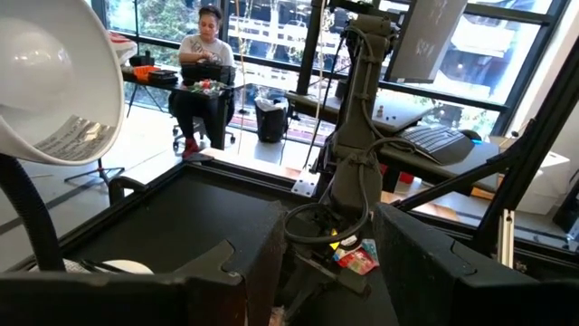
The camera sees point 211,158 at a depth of 2.6 ft.
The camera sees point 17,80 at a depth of 0.6 ft.
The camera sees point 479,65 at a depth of 9.6 ft.
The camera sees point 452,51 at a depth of 9.6 ft.
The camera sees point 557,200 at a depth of 8.9 ft.
